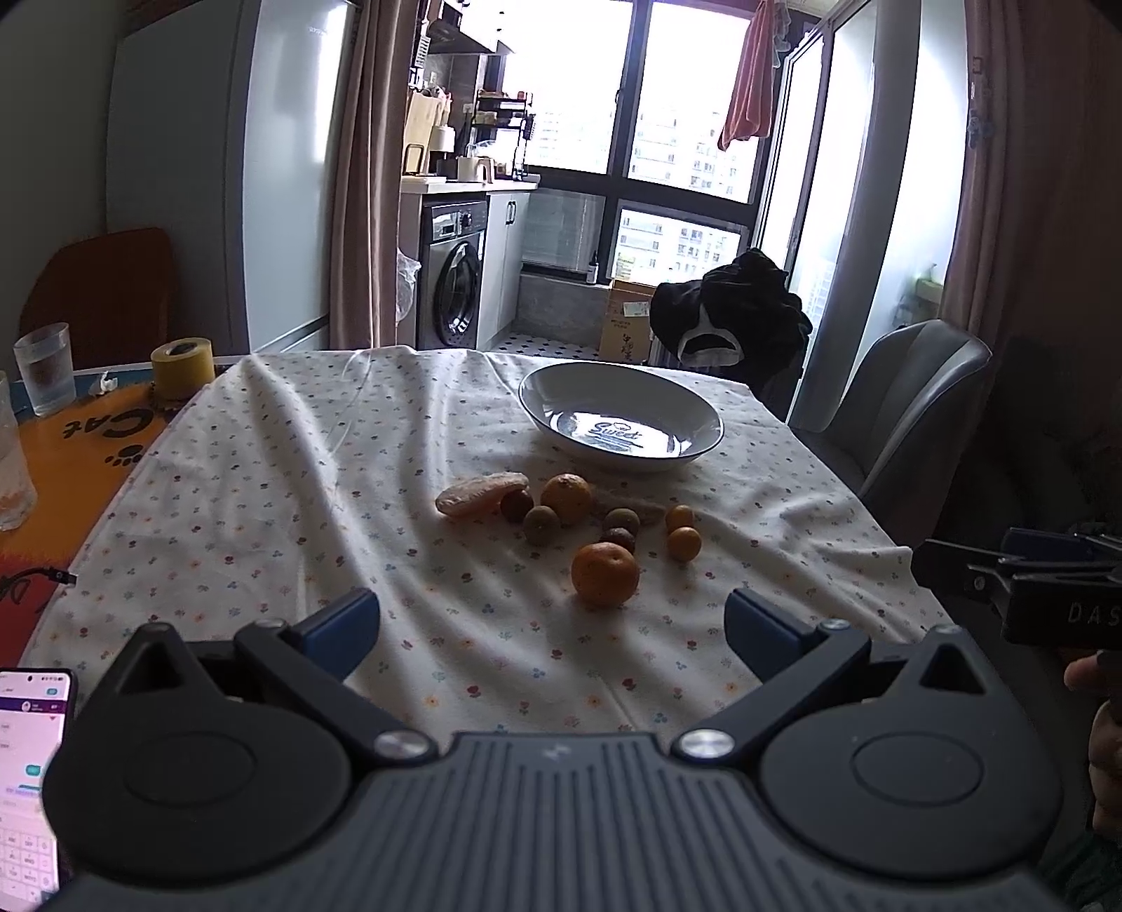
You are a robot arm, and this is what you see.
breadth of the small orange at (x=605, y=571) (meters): 0.042
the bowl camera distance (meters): 0.554
